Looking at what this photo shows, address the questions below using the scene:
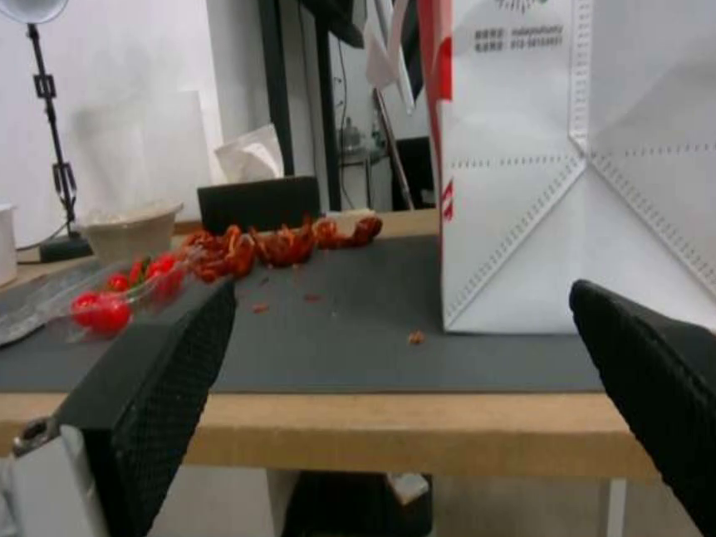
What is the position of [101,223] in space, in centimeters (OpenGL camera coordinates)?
(-36.7, 4.8, -58.6)

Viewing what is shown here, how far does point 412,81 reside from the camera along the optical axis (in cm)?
136.8

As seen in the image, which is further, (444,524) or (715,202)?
(444,524)

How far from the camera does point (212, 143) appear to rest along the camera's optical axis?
3.036 feet

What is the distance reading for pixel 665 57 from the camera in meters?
0.250

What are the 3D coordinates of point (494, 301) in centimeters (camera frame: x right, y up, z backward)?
(10.4, -1.9, -30.3)

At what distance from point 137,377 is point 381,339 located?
25.8 centimetres

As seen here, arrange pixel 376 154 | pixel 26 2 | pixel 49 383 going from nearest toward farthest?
pixel 49 383 < pixel 26 2 < pixel 376 154

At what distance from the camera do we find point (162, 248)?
68.6 centimetres

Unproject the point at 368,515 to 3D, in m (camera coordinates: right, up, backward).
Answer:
(0.033, -0.549, -1.188)

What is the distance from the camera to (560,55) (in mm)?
269

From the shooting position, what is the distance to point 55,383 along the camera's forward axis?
32.6cm

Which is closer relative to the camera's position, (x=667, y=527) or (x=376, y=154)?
(x=667, y=527)

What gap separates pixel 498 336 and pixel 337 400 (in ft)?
0.433

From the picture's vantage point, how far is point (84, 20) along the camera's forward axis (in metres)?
0.943

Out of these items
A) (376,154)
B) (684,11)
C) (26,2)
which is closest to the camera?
(684,11)

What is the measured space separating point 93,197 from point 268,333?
0.902 metres

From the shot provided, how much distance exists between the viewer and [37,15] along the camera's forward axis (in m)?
0.676

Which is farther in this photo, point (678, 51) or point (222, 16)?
point (222, 16)

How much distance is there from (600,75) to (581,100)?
0.016 m

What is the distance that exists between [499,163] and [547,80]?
0.051 meters

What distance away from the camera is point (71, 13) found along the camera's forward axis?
94.4 cm

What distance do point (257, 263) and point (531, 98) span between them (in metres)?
0.420
